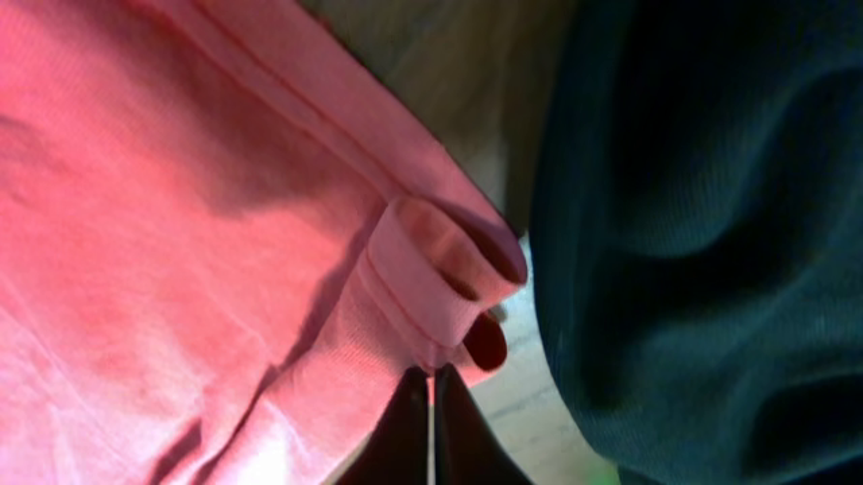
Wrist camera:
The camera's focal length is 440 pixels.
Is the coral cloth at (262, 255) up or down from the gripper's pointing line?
up
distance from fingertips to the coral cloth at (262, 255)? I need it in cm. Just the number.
5.4
